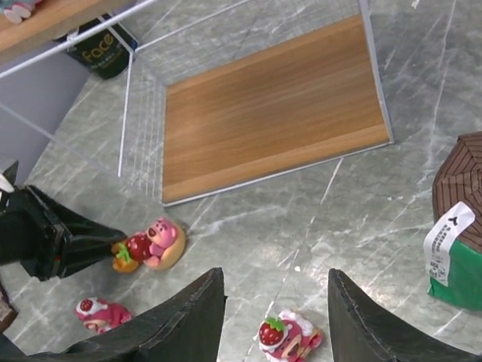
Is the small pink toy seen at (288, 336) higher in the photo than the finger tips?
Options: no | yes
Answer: no
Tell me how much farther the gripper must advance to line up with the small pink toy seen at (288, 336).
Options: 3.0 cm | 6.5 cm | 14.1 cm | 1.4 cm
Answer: 6.5 cm
